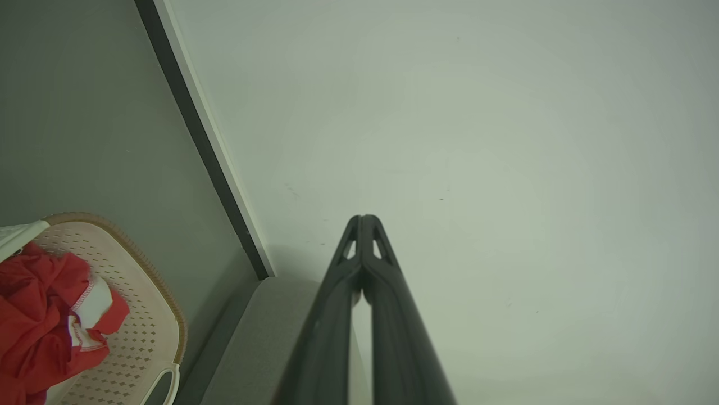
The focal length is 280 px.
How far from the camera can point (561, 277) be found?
72.1 cm

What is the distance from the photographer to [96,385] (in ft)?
1.288

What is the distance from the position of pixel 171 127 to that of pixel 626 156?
3.382 ft

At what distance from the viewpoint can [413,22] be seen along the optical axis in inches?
19.60

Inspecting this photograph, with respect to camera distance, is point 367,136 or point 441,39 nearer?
point 441,39

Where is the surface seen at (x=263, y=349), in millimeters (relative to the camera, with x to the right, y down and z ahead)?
(-231, 311, 627)

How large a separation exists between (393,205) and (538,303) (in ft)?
1.699

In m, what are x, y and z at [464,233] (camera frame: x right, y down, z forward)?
(0.263, 0.044, 0.700)

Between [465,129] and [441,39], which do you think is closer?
[441,39]

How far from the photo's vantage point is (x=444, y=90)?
0.558m

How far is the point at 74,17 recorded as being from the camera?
407 millimetres

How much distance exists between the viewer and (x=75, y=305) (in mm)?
334

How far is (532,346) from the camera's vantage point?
0.866m

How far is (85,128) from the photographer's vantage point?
0.431m

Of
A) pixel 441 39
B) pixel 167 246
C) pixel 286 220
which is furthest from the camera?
pixel 286 220

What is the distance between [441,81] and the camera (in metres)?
0.549

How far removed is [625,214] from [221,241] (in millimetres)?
1039

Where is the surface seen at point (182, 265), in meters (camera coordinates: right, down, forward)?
(-0.428, 0.117, 0.633)

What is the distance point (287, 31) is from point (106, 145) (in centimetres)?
39.5

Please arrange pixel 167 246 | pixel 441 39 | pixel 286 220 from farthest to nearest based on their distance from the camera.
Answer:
pixel 286 220, pixel 167 246, pixel 441 39

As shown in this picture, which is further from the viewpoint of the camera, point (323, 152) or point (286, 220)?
point (286, 220)

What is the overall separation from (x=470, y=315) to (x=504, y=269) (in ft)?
0.644

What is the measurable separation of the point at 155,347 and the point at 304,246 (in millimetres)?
424
